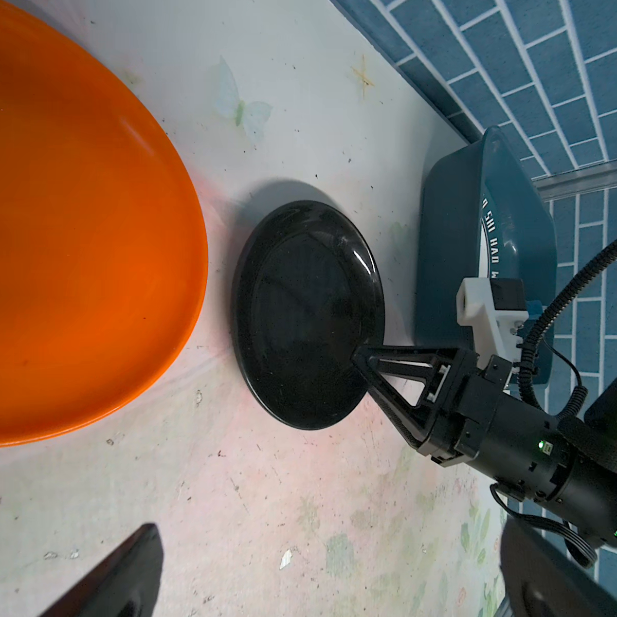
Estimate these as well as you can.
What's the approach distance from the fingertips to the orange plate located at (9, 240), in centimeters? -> 7.7
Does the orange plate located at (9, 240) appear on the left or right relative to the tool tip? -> left
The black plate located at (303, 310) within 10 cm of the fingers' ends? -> no
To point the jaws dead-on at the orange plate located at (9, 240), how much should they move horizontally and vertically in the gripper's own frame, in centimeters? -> left 13.0, up 5.6
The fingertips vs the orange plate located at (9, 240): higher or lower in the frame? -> lower
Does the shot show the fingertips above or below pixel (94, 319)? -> below
